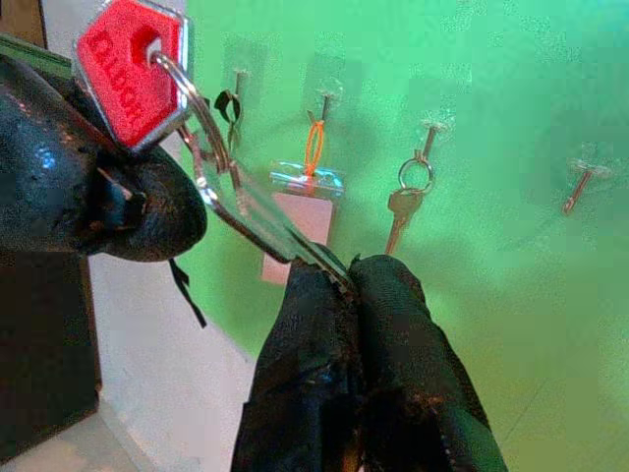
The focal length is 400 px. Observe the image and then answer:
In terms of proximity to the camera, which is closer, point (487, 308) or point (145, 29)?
point (145, 29)

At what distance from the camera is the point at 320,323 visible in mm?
66

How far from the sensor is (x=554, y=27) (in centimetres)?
18.0

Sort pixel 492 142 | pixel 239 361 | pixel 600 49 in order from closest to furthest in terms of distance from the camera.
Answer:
pixel 600 49, pixel 492 142, pixel 239 361

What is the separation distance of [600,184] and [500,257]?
0.196 ft

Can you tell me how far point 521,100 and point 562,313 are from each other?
113 millimetres

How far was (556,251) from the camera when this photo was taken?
7.96 inches

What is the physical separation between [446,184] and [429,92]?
5.3 centimetres

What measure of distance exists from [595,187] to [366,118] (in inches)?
5.13

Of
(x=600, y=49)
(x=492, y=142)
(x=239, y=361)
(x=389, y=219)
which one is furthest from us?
(x=239, y=361)

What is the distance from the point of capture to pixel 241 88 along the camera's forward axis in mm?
316

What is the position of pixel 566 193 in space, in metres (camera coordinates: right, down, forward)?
(0.123, -0.020, 0.193)

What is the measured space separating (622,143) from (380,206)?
12.9cm

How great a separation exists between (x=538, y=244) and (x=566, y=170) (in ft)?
0.132

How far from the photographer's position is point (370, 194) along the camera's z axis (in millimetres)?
263

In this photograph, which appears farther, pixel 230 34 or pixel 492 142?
pixel 230 34

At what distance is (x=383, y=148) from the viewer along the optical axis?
0.249 m

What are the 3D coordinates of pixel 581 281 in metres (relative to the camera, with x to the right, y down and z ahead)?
(0.134, 0.024, 0.199)

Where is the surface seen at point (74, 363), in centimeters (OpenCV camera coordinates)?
(-50.5, 27.1, 82.1)

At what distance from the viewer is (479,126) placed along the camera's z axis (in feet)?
0.691

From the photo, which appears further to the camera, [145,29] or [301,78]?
[301,78]

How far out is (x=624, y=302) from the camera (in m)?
0.190

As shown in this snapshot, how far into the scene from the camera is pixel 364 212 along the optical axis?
0.270 meters
